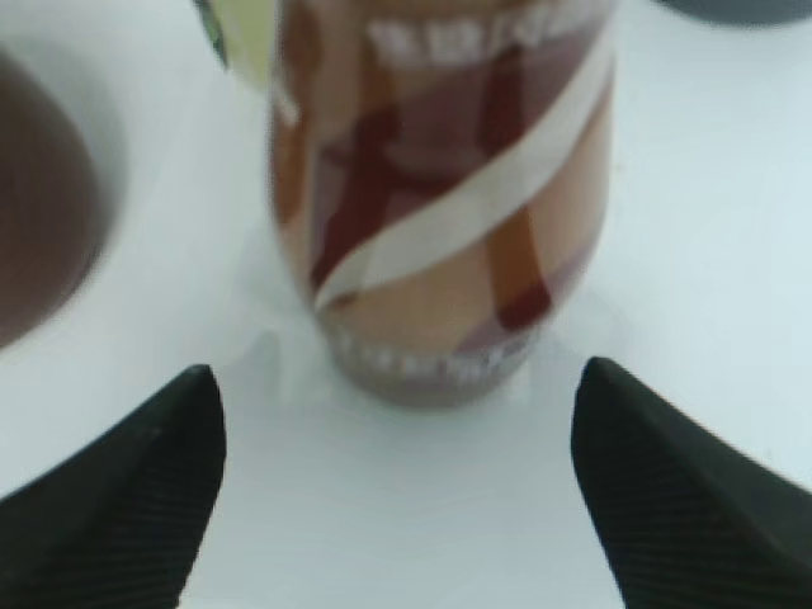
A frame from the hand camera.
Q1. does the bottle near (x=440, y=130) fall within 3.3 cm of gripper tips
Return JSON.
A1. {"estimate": false}

